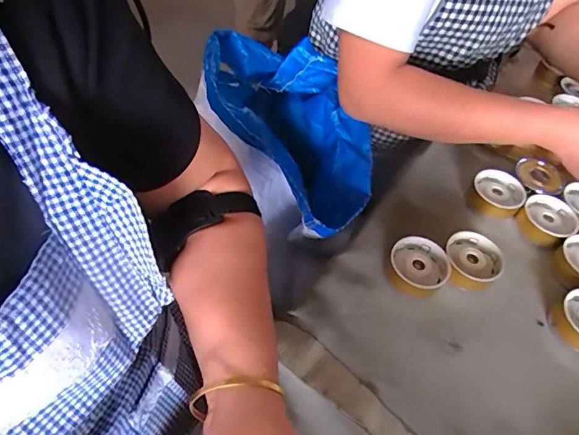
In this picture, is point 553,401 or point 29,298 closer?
point 29,298

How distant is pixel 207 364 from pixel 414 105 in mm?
383

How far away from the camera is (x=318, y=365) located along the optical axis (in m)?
0.426

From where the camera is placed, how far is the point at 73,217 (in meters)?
0.229

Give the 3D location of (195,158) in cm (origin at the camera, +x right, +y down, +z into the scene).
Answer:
(-7.4, -4.6, 33.3)

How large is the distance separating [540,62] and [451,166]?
1.089 ft

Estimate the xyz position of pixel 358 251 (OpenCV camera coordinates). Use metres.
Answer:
(0.085, 0.041, 0.521)

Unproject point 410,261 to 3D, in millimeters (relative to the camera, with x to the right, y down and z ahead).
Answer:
(143, 52, 503)

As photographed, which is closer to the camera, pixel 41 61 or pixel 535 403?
pixel 41 61

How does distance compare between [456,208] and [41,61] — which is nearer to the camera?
[41,61]

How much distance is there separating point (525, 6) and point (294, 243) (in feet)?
1.478

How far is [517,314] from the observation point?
19.61 inches

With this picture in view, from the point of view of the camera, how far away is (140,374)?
380 mm

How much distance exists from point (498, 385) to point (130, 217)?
41.3 centimetres

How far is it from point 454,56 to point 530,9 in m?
0.110

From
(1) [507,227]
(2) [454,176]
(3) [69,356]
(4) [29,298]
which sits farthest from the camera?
(2) [454,176]

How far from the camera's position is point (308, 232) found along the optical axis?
1.820ft

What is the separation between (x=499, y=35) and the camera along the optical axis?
578 millimetres

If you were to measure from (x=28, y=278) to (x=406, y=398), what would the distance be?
359mm

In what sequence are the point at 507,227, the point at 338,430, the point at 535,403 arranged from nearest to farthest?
the point at 338,430 → the point at 535,403 → the point at 507,227

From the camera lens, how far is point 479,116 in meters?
0.493

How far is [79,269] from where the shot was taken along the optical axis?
0.786 ft

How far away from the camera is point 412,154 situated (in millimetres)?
637
